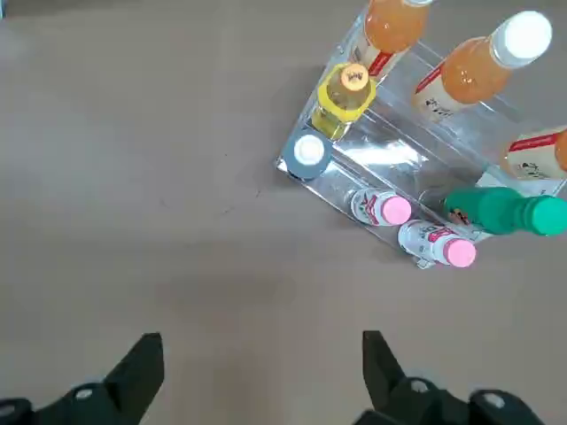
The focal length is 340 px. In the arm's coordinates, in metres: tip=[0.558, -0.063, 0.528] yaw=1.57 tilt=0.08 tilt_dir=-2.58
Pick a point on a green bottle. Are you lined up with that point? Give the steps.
Green bottle: at (497, 210)
Where the gripper would land: (292, 228)
Error right in the picture: about 0.267 m
Error up in the picture: about 0.044 m
Picture right, in the arm's axes = (cos(yaw), sin(yaw)) = (cos(1.57), sin(1.57)) = (0.001, 1.000)
Picture up, in the arm's axes = (-sin(yaw), cos(yaw)) = (-1.000, 0.001)
Move = error right * picture right + error up * picture up = 0.267 * (0.001, 1.000) + 0.044 * (-1.000, 0.001) = (-0.044, 0.267) m
Goal = tip + move = (0.558, -0.063) + (-0.044, 0.267) = (0.514, 0.204) m
Length of the move = sqrt((-0.044)^2 + 0.267^2) = 0.271 m
Lined up (within 0.02 m)? 0.271 >= 0.02, so no
